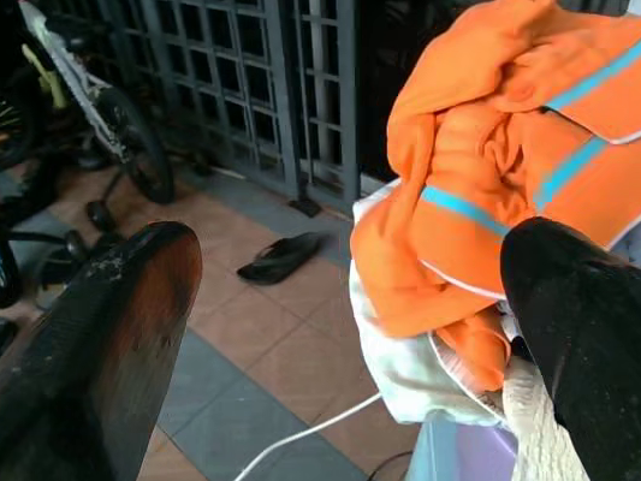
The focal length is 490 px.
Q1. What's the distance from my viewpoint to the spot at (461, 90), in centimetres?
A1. 29 centimeters

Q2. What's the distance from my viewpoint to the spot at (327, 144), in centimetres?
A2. 147 centimeters

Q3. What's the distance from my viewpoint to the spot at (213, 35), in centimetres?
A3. 142 centimeters

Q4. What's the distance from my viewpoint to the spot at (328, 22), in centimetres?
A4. 114 centimeters

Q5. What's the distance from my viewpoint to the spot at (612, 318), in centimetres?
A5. 7 centimeters

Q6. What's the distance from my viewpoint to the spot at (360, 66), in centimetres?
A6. 116 centimeters

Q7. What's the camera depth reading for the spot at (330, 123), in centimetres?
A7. 139 centimeters

